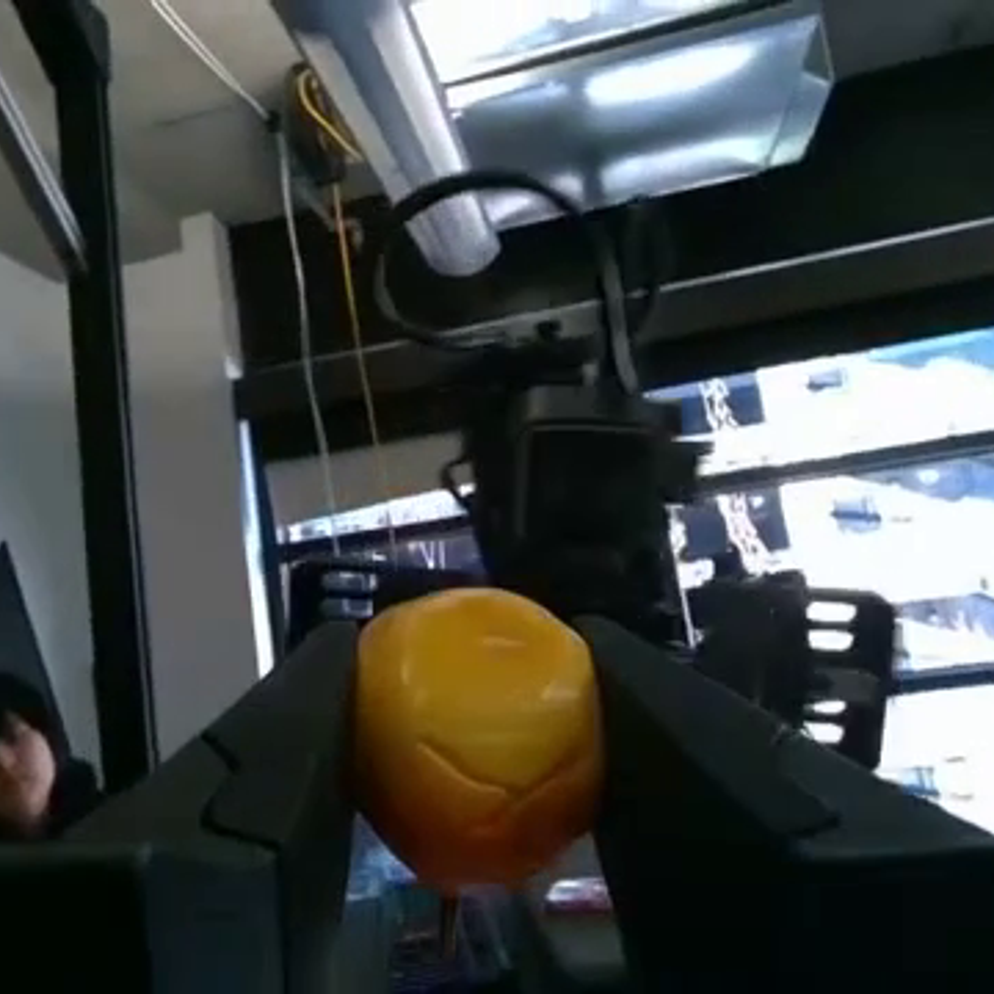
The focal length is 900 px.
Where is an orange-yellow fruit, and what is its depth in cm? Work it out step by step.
Location: (481, 724)
Opposite edges: (479, 589), (479, 884)
Apparent size = 884 - 589 = 295 px
Physical size ~ 3.0 cm
Depth = focal length * physical size / apparent size = 900 * 3.0 / 295 = 9.2 cm
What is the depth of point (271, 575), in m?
3.84
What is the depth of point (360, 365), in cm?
365.8
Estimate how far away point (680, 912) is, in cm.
7.4
